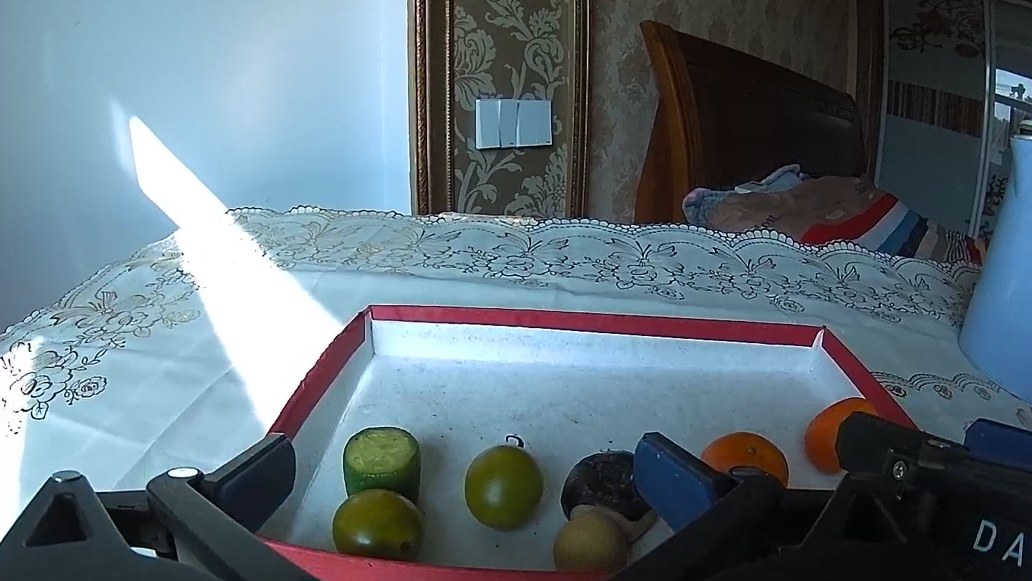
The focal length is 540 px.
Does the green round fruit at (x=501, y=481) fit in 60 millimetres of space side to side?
yes
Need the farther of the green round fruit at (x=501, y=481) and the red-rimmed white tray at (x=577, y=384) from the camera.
red-rimmed white tray
